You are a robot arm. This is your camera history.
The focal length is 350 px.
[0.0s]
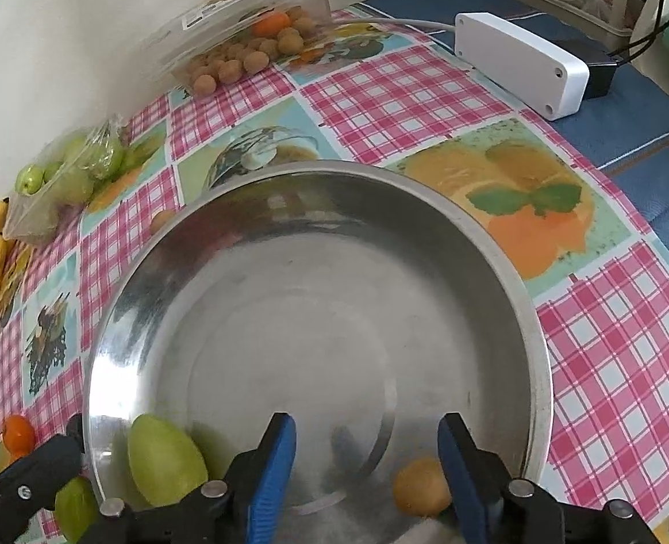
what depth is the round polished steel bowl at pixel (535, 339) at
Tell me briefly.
11.3 centimetres from the camera.
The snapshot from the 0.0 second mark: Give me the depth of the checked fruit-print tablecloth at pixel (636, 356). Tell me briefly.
12.1 centimetres or so.
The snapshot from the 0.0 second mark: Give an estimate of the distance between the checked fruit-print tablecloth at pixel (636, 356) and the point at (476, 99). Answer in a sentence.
That's roughly 20.5 centimetres.
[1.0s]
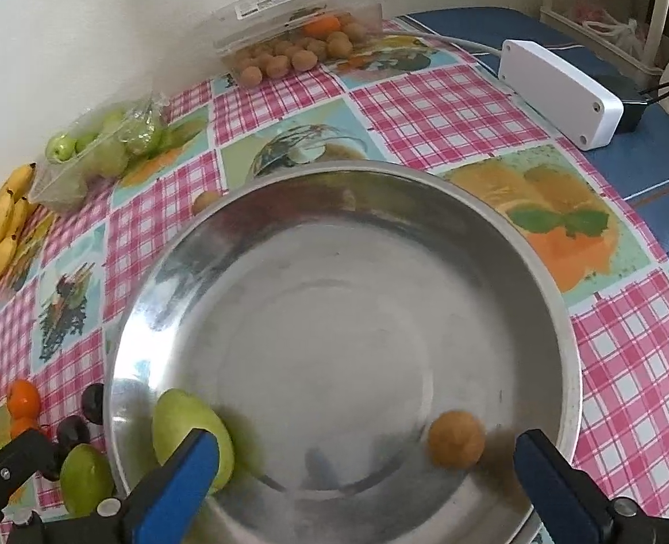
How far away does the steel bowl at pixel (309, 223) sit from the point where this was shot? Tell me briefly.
Close to 21.3 centimetres.
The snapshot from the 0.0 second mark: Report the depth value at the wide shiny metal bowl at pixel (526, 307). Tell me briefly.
Estimated at 11.9 centimetres.
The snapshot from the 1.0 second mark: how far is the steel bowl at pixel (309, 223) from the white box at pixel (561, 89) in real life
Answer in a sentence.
It's about 21.9 centimetres.
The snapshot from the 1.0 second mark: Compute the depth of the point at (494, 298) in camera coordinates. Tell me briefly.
16.0 centimetres.
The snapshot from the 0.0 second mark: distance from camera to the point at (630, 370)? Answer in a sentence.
The camera is 12.0 centimetres from the point at (630, 370).
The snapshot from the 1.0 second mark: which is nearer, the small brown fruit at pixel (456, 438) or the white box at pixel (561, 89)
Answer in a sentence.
I'd say the small brown fruit.
